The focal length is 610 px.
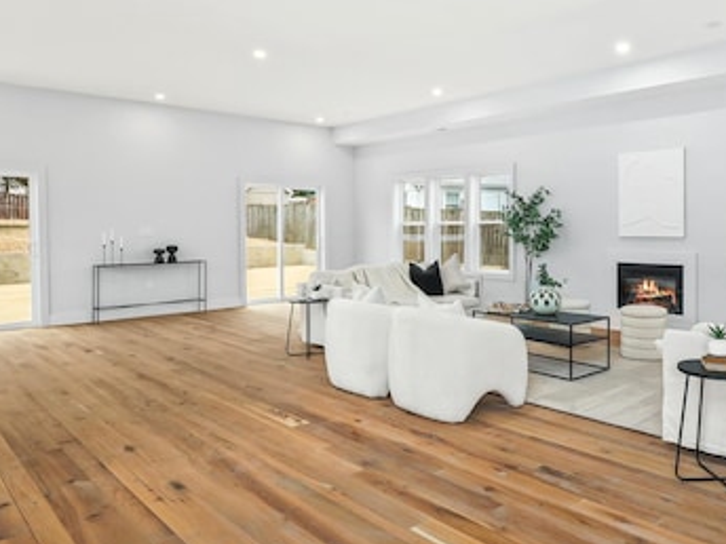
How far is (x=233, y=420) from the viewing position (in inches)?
176

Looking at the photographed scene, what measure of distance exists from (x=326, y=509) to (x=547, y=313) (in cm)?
336

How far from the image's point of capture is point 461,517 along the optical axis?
2876 millimetres

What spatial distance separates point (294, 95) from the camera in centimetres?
826

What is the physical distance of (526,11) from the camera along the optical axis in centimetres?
467

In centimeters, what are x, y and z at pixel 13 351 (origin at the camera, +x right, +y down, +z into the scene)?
(-352, 77, 707)

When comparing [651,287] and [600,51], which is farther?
[651,287]

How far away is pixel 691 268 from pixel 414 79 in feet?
12.6

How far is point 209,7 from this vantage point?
195 inches

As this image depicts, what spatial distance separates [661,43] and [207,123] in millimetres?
6686

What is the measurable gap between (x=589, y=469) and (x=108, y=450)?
2.80 m

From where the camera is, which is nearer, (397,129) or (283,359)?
(283,359)

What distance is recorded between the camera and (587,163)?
24.1ft

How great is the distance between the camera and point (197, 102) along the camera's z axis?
29.1 feet

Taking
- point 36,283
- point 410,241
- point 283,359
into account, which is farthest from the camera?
point 410,241

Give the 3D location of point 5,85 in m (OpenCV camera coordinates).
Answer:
(-4.30, -2.33, 8.08)

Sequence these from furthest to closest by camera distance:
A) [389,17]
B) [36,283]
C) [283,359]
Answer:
[36,283]
[283,359]
[389,17]

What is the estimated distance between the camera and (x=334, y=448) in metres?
3.85

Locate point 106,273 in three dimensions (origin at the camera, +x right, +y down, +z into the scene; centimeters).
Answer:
(-337, -4, 893)

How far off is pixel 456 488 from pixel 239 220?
295 inches

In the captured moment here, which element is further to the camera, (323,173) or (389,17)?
(323,173)

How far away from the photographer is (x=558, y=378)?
5135 millimetres

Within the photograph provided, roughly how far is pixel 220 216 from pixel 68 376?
4.36 m
